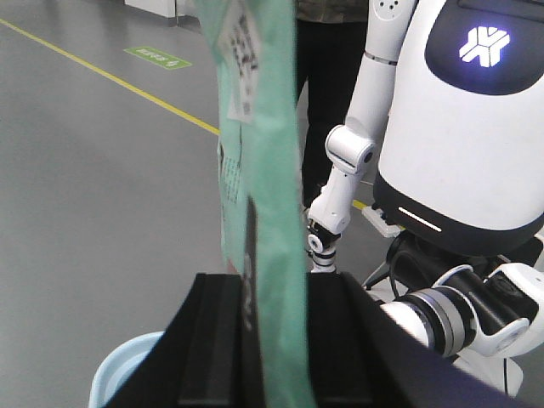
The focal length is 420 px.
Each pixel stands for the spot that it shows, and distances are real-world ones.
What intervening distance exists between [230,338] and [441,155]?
23.75 inches

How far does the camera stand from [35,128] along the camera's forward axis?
253.5 centimetres

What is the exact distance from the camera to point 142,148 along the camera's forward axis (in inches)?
98.60

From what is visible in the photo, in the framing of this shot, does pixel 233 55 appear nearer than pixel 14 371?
Yes

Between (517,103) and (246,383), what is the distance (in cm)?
57.1

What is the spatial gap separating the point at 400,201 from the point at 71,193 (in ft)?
5.799

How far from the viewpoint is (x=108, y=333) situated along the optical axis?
4.489ft

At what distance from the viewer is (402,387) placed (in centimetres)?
6.7

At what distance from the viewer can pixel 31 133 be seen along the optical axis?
2.475 metres

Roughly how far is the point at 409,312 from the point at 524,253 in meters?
0.469

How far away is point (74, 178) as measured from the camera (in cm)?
212.7

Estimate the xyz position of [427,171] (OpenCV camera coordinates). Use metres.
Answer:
(0.240, -0.029, 0.649)

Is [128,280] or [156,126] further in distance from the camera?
[156,126]

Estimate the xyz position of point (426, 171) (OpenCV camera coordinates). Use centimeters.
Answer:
(23.9, -2.9, 65.1)

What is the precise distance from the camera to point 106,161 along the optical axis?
2296 mm

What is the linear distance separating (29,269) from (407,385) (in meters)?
1.792

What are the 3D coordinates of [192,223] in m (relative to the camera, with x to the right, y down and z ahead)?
(-0.361, 0.154, 1.913)

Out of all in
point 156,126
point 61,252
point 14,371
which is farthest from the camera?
point 156,126

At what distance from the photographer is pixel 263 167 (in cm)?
8.5

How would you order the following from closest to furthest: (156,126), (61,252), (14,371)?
(14,371) < (61,252) < (156,126)

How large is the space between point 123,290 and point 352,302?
1574 millimetres

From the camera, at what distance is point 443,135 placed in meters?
0.615

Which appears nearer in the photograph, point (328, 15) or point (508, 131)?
point (508, 131)
